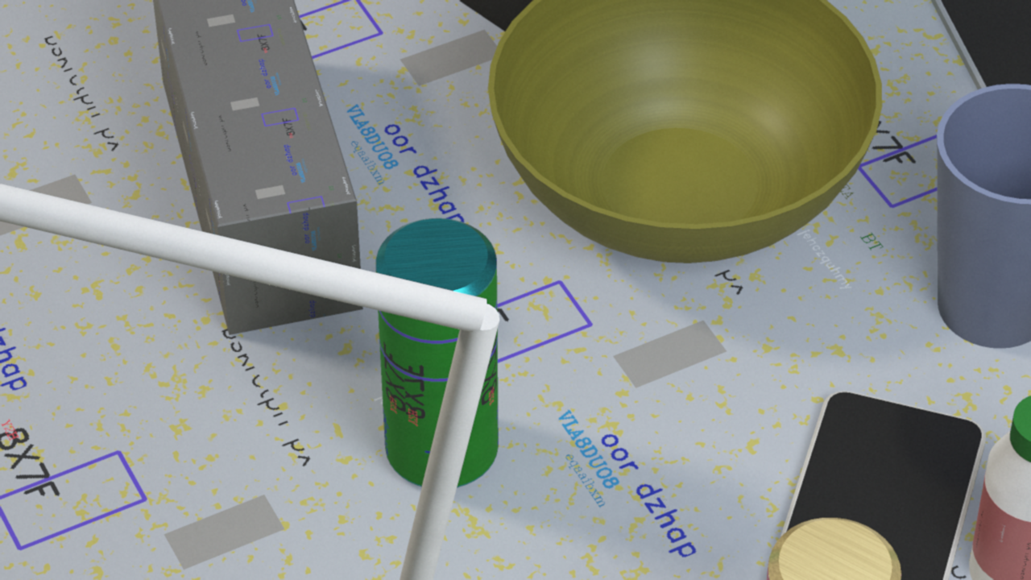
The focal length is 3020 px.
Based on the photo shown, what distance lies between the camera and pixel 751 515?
1391 mm

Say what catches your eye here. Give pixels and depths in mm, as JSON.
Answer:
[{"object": "bowl", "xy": [685, 118], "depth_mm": 1558}]

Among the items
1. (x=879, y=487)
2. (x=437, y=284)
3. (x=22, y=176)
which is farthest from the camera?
(x=22, y=176)

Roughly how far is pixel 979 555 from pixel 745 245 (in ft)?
0.631

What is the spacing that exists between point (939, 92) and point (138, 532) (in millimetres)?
489

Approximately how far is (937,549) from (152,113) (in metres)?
0.477

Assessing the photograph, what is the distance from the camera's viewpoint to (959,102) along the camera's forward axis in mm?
1413

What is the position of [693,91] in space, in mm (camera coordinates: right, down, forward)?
(92, -103, 1562)

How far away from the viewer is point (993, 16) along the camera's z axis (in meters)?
1.606

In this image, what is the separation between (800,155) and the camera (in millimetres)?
1527

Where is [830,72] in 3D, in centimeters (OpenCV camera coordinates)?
(15.9, -10.9, 152.5)

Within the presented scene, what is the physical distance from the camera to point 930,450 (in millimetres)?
1406

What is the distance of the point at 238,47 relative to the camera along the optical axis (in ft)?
4.886

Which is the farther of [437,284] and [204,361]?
[204,361]

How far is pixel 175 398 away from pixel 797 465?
0.296 meters

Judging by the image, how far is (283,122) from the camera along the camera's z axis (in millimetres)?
1454

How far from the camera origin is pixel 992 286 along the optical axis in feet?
4.662

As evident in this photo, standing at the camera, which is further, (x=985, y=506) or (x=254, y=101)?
(x=254, y=101)
